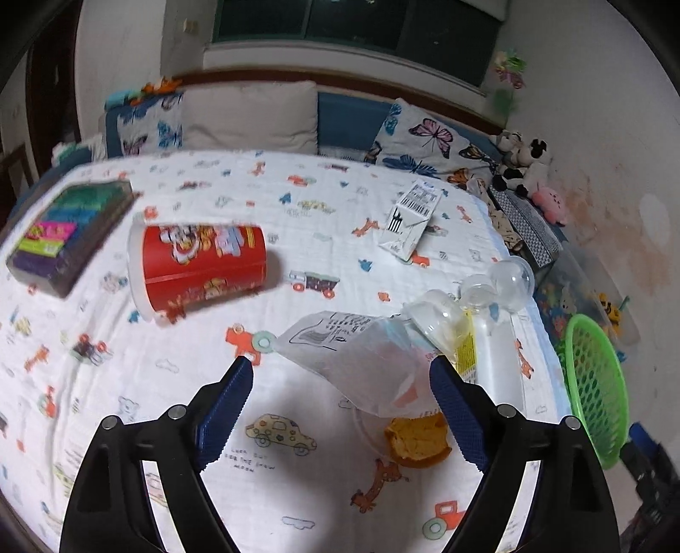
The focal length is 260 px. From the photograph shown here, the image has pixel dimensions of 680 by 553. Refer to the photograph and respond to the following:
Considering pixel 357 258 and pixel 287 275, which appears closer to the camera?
pixel 287 275

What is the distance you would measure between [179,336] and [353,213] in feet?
0.874

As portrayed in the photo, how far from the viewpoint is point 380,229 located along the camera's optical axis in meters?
0.339

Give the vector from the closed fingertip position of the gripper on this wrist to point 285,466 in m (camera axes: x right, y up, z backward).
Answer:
(-0.037, -0.089, -0.019)

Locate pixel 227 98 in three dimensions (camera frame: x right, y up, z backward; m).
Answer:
(-0.450, 0.766, -0.773)

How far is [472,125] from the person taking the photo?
1.189 m

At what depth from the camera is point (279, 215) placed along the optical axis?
32.0 centimetres

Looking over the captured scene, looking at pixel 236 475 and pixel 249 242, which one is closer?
pixel 236 475

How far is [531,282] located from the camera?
24.4cm

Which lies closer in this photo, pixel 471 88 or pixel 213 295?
pixel 213 295

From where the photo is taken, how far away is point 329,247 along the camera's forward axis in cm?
29.7

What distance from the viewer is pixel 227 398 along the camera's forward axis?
0.081m

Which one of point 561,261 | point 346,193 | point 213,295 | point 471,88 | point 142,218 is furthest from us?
point 471,88

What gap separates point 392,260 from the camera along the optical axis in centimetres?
30.4

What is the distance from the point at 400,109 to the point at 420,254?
3.139 feet

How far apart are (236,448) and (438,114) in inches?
63.06

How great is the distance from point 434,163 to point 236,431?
3.770 ft

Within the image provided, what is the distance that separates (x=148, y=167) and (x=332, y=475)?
1.867 feet

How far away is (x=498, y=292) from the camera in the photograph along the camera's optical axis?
0.260 metres

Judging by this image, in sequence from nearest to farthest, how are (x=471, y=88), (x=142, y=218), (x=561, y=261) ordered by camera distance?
(x=142, y=218)
(x=561, y=261)
(x=471, y=88)

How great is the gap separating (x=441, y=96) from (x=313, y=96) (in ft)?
3.770

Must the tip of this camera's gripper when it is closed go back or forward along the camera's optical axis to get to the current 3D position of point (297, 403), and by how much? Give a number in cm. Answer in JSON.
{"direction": "forward", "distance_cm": 5.2}

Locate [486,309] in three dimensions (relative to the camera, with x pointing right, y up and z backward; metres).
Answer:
(0.179, -0.024, -0.282)

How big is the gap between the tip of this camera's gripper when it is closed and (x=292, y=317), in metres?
0.108

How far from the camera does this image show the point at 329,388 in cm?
19.5

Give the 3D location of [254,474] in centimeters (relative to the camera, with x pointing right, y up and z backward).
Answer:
(-5.9, -12.8, -14.1)

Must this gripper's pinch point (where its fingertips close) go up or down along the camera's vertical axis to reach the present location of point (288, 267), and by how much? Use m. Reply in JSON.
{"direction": "up", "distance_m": 0.057}
